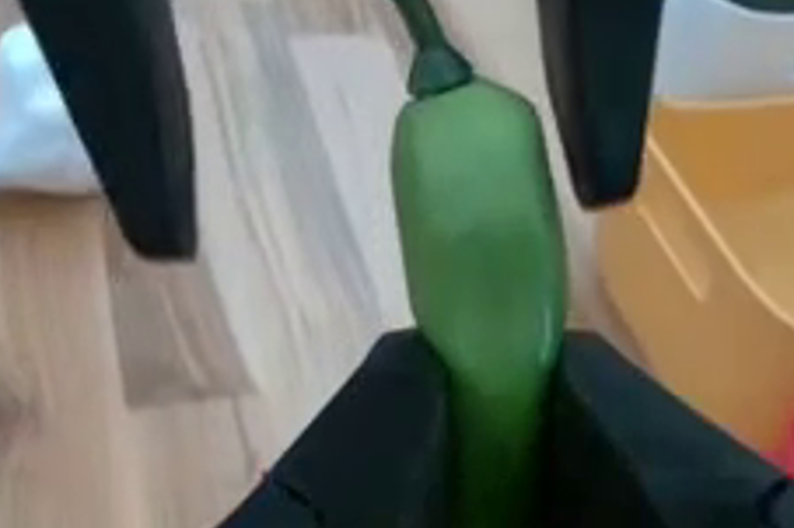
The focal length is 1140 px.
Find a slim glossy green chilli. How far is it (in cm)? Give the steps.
Pixel: (470, 312)
Endpoints: (414, 316), (563, 302)
Span in pixels = √((563 - 414)² + (316 - 302)²) = 150 px
Physical span ≈ 1.3 cm
Distance = focal length × physical span / span in pixels = 1140 × 1.3 / 150 = 9.9 cm
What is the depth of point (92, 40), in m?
0.10
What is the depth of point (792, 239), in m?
0.44
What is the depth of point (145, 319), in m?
0.37
